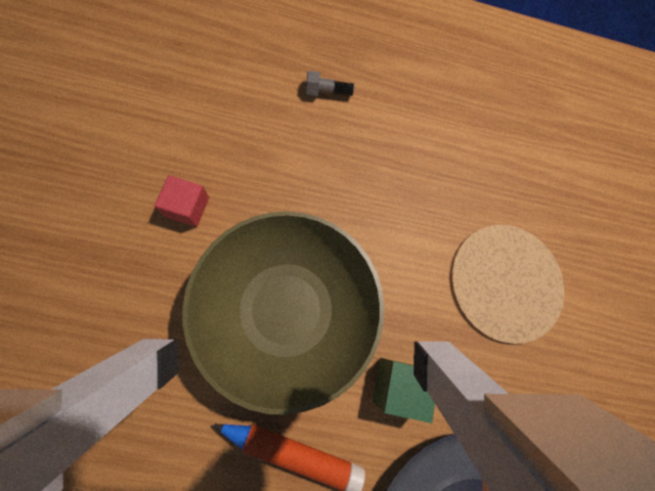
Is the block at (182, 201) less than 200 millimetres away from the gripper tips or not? yes
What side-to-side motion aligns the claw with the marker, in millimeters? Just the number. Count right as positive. -9
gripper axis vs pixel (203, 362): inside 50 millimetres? no
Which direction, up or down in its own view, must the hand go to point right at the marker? down
